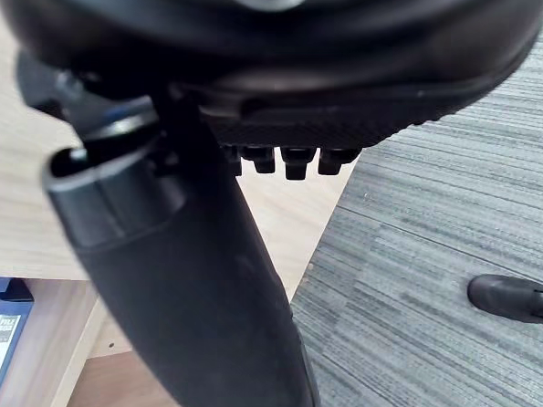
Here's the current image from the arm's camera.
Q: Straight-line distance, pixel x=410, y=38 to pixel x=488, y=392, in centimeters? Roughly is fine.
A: Around 62 centimeters.
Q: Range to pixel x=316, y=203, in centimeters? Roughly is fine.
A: Around 57 centimeters.
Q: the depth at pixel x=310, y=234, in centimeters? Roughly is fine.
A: Around 61 centimeters.
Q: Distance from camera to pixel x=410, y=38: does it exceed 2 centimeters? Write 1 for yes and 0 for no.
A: 1
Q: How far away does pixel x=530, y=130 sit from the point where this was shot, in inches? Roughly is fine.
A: Around 19 inches.
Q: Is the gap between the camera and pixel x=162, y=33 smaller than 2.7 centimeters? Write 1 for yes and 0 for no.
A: 0
